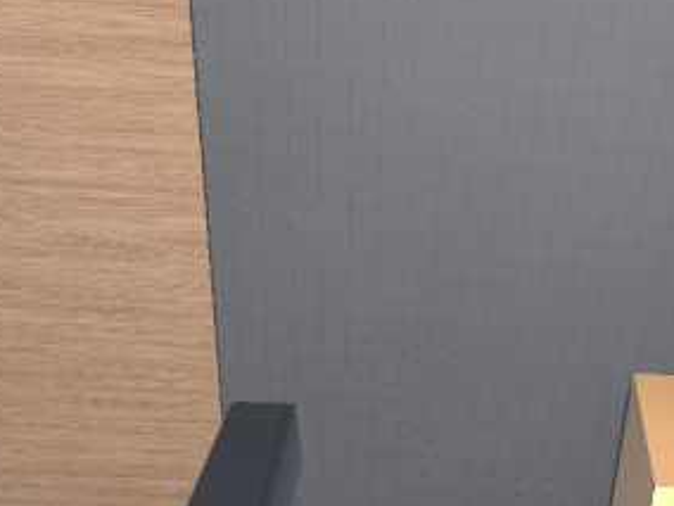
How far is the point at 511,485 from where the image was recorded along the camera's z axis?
0.596 meters

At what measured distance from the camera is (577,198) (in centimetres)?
47.1

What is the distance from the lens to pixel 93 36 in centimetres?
140.1

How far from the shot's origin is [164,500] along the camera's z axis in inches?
77.27

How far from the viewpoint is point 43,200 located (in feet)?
5.177

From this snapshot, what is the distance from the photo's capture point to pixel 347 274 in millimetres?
514
